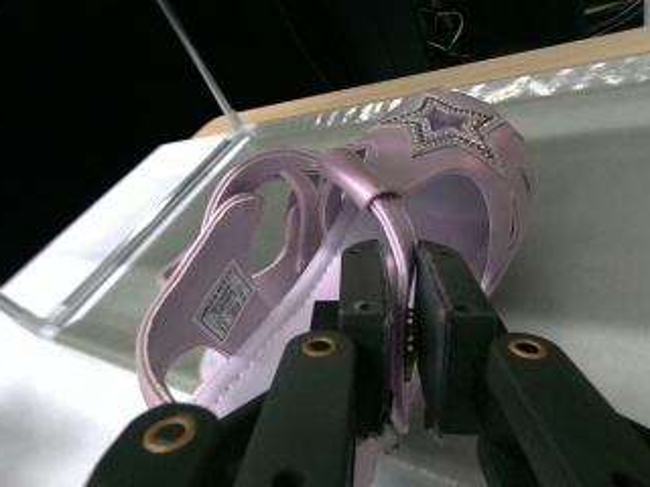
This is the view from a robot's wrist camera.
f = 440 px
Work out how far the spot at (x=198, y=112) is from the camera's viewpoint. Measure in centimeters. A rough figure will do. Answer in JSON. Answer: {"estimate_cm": 116}
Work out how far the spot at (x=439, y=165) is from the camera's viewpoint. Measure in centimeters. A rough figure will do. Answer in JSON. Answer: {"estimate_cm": 13}
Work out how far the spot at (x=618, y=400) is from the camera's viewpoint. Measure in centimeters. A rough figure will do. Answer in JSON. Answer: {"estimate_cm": 13}
